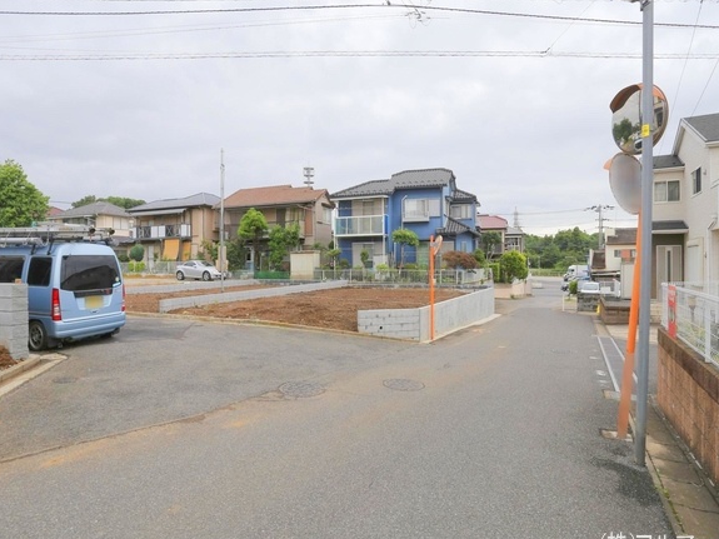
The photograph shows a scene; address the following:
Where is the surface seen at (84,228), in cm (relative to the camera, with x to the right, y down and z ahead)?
(-494, -74, 791)

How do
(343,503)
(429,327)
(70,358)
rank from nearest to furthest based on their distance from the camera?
(343,503) → (70,358) → (429,327)

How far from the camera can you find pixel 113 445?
13.2ft

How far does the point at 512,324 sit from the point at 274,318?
330 inches

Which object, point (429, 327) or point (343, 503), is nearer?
point (343, 503)

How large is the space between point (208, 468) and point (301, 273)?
25883 millimetres

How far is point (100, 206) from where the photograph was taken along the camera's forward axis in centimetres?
4834

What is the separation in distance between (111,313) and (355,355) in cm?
465

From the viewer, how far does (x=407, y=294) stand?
66.7 feet

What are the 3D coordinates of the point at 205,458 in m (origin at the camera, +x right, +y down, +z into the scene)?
(-1.32, 1.63, 3.78)

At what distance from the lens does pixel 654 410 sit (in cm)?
553

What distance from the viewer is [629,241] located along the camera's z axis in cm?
3454

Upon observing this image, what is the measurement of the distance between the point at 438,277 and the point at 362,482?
2236 cm

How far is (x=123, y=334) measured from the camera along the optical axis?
915cm

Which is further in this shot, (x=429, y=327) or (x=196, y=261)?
(x=196, y=261)

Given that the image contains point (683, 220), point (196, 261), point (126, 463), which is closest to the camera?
point (126, 463)

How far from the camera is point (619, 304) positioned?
16.5 metres

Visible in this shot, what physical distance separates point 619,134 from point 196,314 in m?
11.4

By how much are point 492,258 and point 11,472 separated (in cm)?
4823

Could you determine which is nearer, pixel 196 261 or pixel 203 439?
pixel 203 439

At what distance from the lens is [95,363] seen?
6.73m

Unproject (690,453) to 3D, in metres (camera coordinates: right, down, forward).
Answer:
(3.17, 1.76, 4.09)

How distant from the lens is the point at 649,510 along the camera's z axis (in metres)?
3.08
